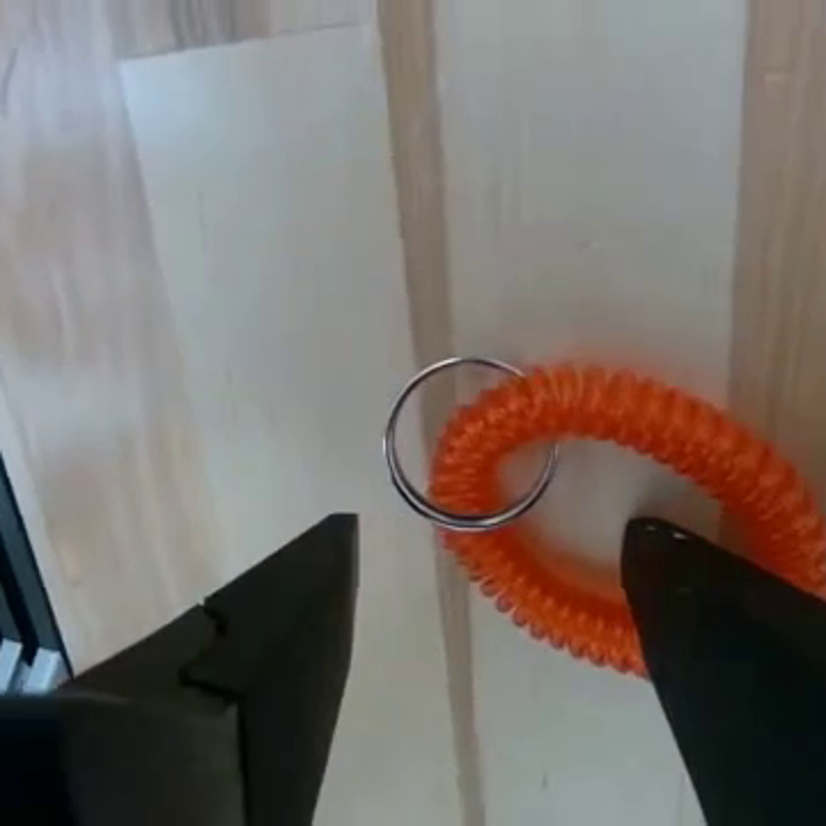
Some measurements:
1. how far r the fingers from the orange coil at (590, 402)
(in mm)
roughly 34 millimeters
